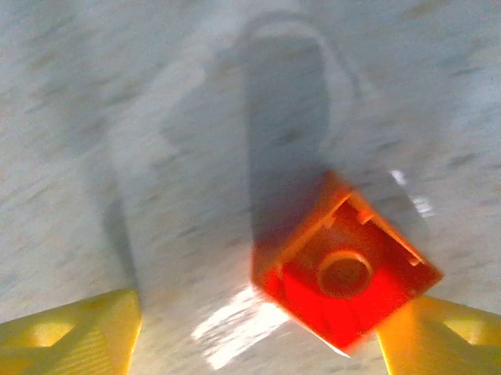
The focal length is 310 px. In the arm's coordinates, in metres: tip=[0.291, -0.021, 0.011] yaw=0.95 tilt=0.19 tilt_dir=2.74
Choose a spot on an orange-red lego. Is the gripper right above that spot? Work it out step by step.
Orange-red lego: pixel (340, 269)
Going straight down, the gripper lands at: (256, 300)
Error right in the picture ≈ 0.022 m
Error up in the picture ≈ 0.018 m
Picture right, in the arm's axes = (cos(yaw), sin(yaw)) = (cos(0.95), sin(0.95)) = (0.582, 0.813)
Picture up, in the arm's axes = (-sin(yaw), cos(yaw)) = (-0.813, 0.582)
Move = error right × picture right + error up × picture up = 0.022 × (0.582, 0.813) + 0.018 × (-0.813, 0.582) = (-0.002, 0.028) m
Target = tip + move = (0.291, -0.021) + (-0.002, 0.028) = (0.289, 0.007) m
Length of the move = √((-0.002)² + 0.028²) = 0.028 m
Lined up (within 0.02 m)? 0.028 ≥ 0.02, so no
